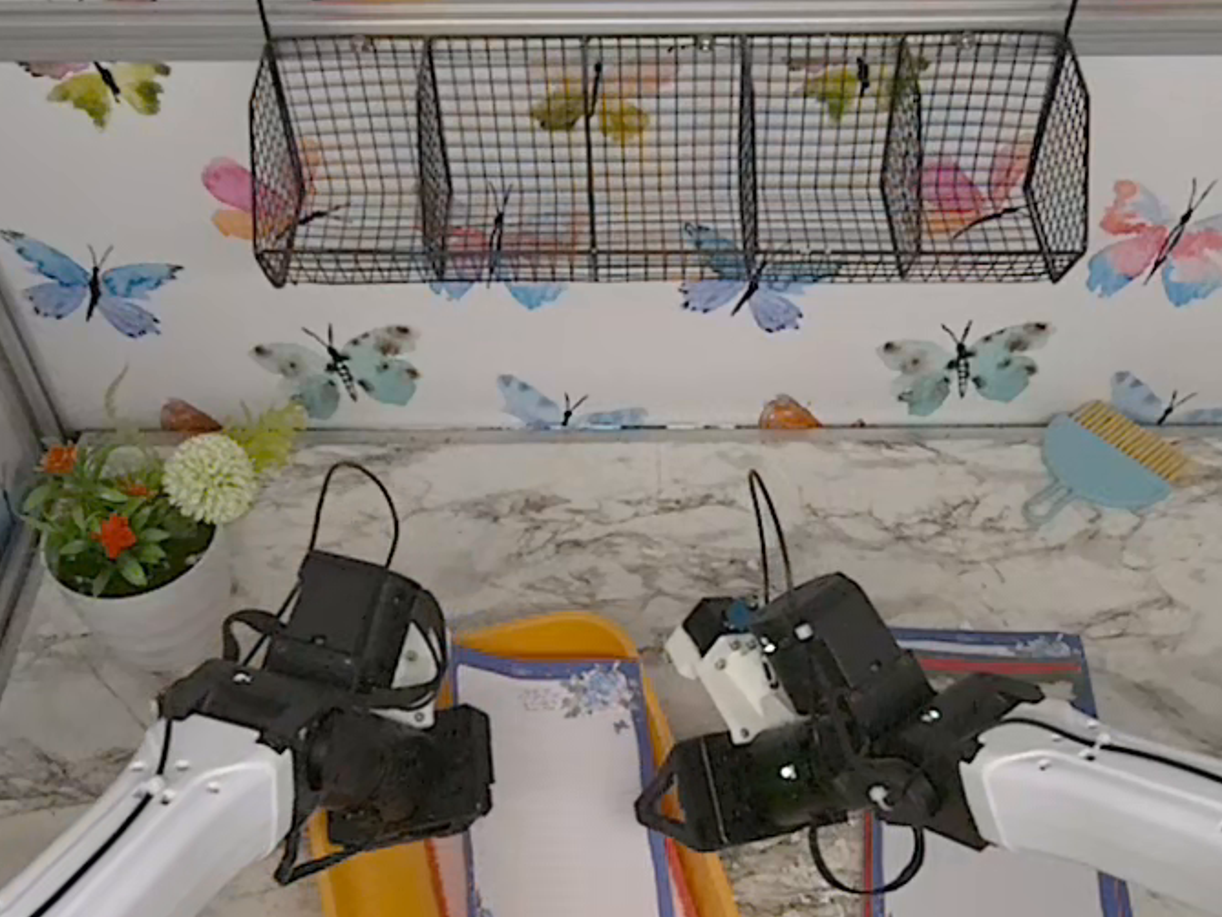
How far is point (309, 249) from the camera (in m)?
0.994
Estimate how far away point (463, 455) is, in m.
1.235
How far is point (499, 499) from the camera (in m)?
1.189
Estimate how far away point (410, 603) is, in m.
0.737
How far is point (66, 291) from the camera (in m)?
1.153
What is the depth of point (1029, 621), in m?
1.108
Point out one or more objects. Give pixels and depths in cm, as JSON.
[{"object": "potted artificial flowers", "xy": [132, 537], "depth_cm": 96.4}]
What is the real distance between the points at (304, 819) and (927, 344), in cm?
77.8
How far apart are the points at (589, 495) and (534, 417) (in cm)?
11.6
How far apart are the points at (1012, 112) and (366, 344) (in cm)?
56.6
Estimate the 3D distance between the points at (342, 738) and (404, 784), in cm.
11.3
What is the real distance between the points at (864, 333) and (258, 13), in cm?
55.4
